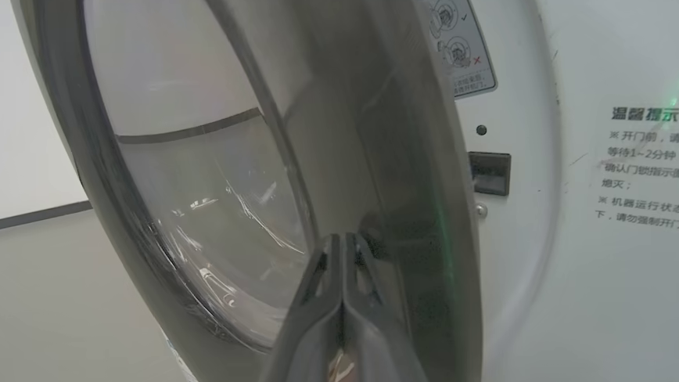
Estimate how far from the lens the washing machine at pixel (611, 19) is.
The camera is 0.119 m from the washing machine at pixel (611, 19).

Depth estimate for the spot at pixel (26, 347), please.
0.770 m or so.

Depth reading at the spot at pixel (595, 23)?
0.122 m from the camera.

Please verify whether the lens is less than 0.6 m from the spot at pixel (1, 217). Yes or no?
No

